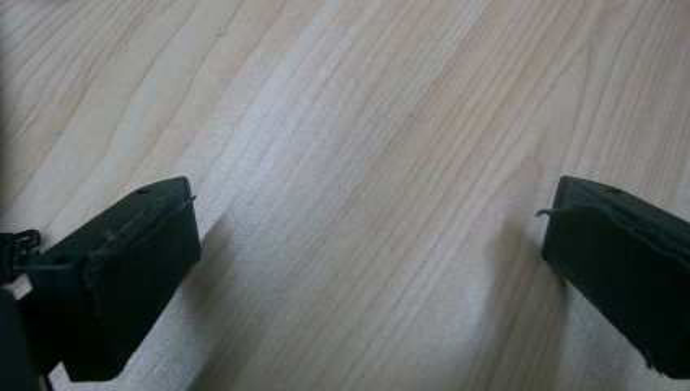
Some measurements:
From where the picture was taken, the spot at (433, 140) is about 11.1 centimetres away.
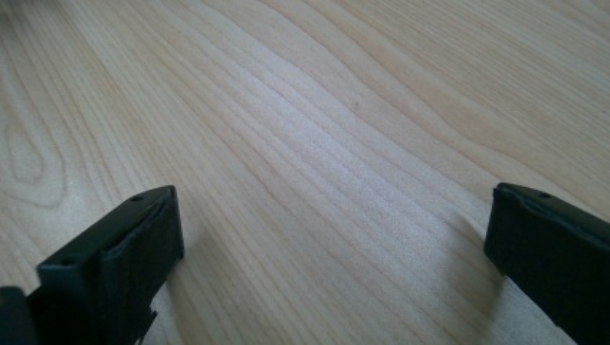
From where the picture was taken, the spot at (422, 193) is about 10.6 centimetres away.
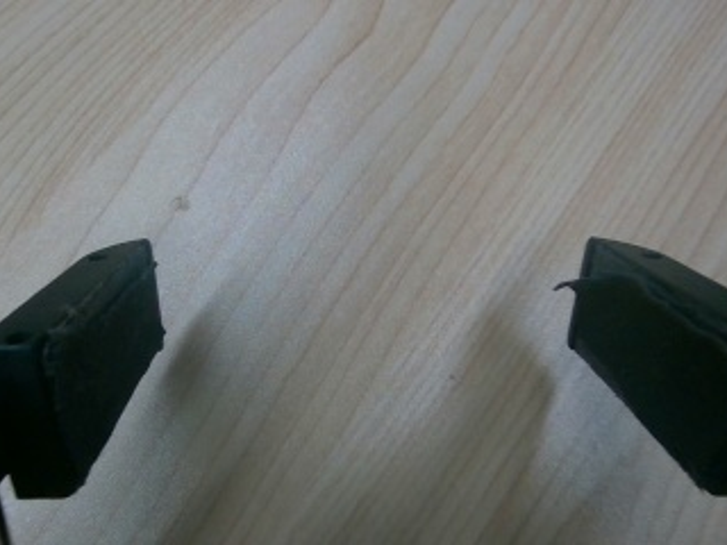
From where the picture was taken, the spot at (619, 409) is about 10.9 centimetres away.
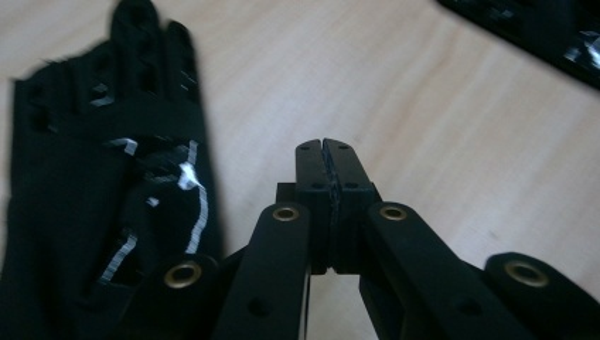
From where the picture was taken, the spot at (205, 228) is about 13.7 centimetres away.
